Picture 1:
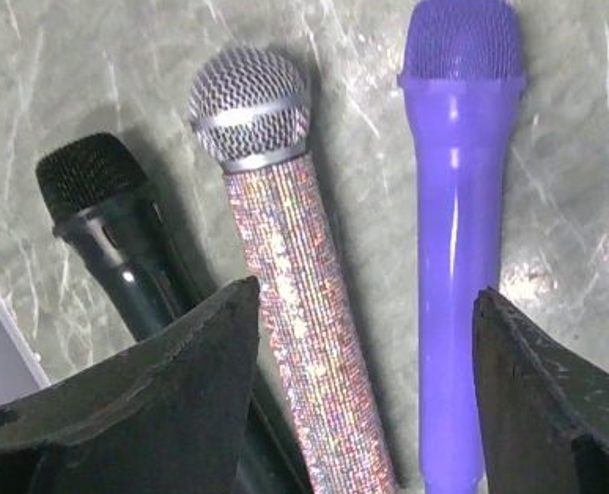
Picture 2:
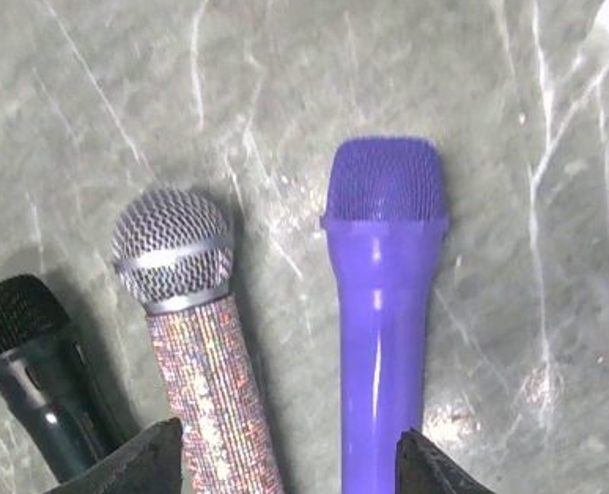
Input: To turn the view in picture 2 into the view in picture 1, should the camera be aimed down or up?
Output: down
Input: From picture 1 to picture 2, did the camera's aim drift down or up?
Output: up
